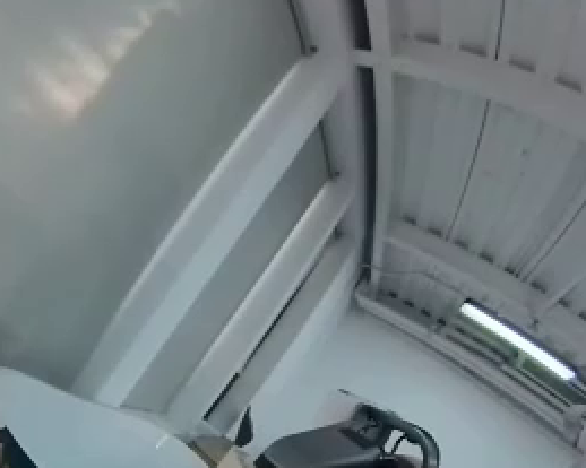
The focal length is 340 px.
distance from camera to the point at column 437, row 258	3.13 metres
the point at column 161, row 213 camera range	1.36 metres
the point at column 378, row 125 camera depth	2.31 metres
the point at column 213, row 428 vs the point at column 10, row 159 nearer	the point at column 10, row 159
est. distance the point at column 53, row 362 to the point at column 10, row 159	0.82 metres
